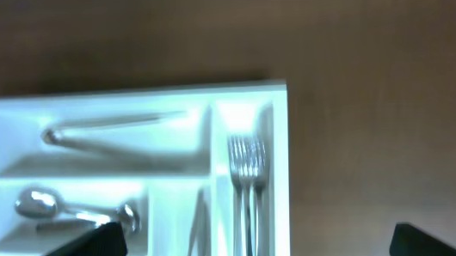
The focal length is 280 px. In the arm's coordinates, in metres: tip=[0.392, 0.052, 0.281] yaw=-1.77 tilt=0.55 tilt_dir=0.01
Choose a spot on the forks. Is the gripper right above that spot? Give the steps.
Forks: pixel (245, 194)
Going straight down, the gripper lands at: (281, 184)
Error right in the image: about -0.051 m
Error up in the image: about -0.017 m
Image right, in the arm's axes = (cos(yaw), sin(yaw)) = (cos(-1.77), sin(-1.77)) = (-0.198, -0.980)
Image up, in the arm's axes = (-sin(yaw), cos(yaw)) = (0.980, -0.198)
Move = error right * image right + error up * image up = -0.051 * (-0.198, -0.980) + (-0.017) * (0.980, -0.198) = (-0.007, 0.053) m
Target = tip + move = (0.392, 0.052) + (-0.007, 0.053) = (0.385, 0.105) m
Distance to move = sqrt((-0.007)^2 + 0.053^2) = 0.053 m
Lined up (within 0.02 m)? 0.053 >= 0.02, so no
